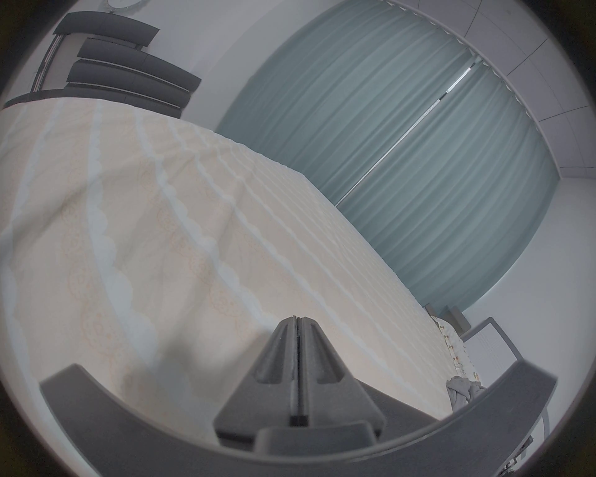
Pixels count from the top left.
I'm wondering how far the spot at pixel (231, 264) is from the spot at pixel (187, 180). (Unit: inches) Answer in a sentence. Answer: Measured point to point, the spot at pixel (187, 180) and the spot at pixel (231, 264) are 4.9 inches apart.
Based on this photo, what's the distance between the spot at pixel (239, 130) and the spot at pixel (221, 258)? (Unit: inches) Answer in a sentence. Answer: The estimated distance from the spot at pixel (221, 258) to the spot at pixel (239, 130) is 73.0 inches.
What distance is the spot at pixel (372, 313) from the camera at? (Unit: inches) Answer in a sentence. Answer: The z-distance from the camera to the spot at pixel (372, 313) is 10.5 inches.
